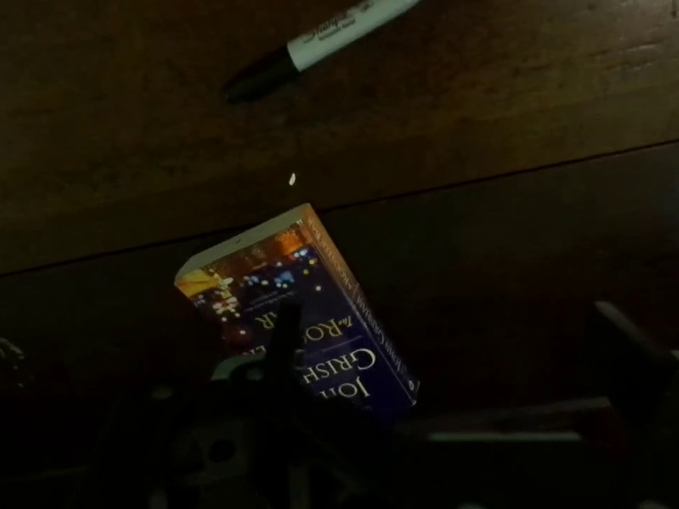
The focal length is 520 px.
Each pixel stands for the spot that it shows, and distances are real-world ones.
Query: Report the point-to-point distance between the spot at x=660, y=294 and the spot at x=378, y=128.
Result: ~24.6 cm
Query: Estimate how far from the lens the spot at x=194, y=221 is.
Result: ~38.2 cm
Query: How far apart, point to point, are the spot at x=194, y=221 and the spot at x=491, y=262?
Result: ~21.9 cm
Query: i need the depth for the spot at x=660, y=294
Result: ~38.2 cm
Query: Find the distance between the spot at x=403, y=147 and the camera.
Result: ~34.1 cm
